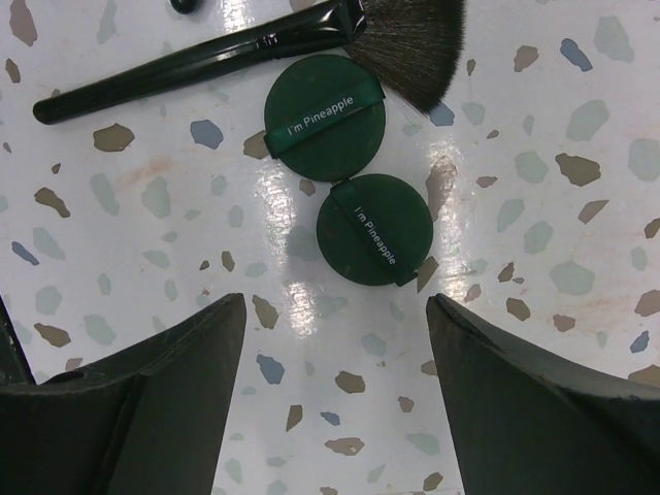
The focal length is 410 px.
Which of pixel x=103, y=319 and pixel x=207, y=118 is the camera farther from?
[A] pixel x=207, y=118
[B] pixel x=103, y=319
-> [B] pixel x=103, y=319
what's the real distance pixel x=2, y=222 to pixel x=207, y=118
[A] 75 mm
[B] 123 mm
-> [B] 123 mm
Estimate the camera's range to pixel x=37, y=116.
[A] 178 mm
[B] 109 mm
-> [A] 178 mm
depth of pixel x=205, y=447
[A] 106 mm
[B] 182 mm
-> [A] 106 mm
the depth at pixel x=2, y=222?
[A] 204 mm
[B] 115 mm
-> [A] 204 mm
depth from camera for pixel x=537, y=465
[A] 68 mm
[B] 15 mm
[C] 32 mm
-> [A] 68 mm
